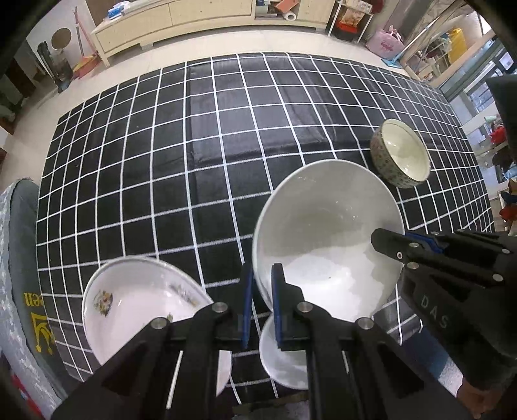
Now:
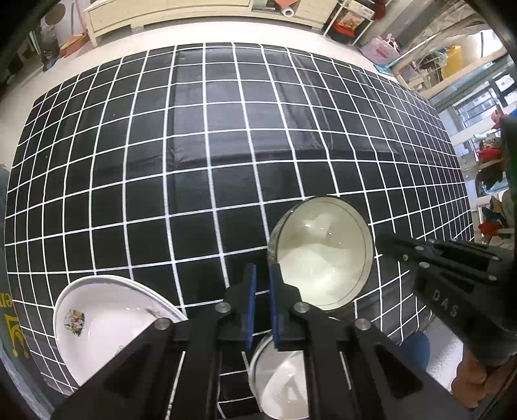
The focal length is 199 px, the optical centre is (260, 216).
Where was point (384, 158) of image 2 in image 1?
hidden
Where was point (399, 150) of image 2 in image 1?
hidden
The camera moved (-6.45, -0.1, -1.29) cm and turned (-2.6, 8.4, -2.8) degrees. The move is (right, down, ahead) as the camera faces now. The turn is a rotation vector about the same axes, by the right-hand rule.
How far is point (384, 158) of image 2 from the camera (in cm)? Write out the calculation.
Match in image 1: hidden, so can't triangulate
Depth ≈ 31.7 cm
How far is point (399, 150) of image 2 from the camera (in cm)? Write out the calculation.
Match in image 1: hidden, so can't triangulate
Depth ≈ 33.5 cm
